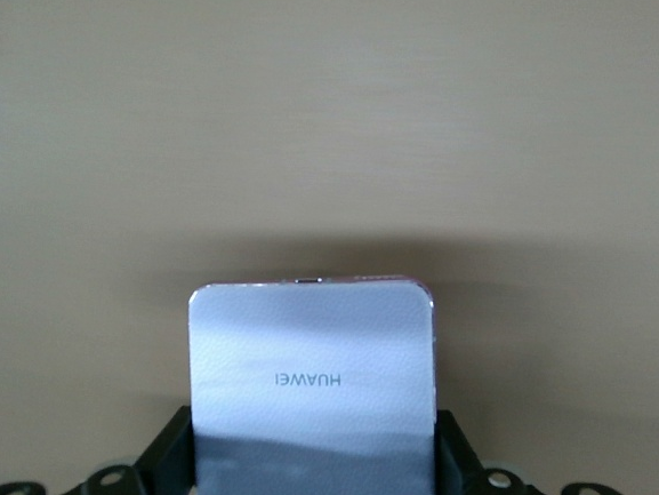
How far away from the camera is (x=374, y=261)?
0.546 ft

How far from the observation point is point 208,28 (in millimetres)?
164

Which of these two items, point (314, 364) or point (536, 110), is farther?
point (536, 110)

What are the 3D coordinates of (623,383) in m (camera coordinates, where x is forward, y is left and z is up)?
(0.160, -0.110, -0.051)

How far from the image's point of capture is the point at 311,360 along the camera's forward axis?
0.124 meters

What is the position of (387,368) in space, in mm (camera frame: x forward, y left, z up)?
(121, -16, -34)

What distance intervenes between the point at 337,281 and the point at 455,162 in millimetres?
67

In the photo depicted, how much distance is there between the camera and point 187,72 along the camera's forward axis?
167 millimetres

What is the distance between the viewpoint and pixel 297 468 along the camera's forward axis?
0.124m

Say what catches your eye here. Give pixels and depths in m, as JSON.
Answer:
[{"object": "pale lavender-white phone", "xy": [313, 389], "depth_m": 0.123}]

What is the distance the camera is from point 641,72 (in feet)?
0.486

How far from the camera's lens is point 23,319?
7.34 inches

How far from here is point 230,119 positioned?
16.7 centimetres

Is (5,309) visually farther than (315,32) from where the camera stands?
Yes

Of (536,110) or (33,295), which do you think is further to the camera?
(33,295)

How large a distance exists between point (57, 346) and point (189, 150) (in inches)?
3.93

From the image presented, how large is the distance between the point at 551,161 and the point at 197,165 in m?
0.130

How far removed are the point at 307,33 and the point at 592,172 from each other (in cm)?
11.3
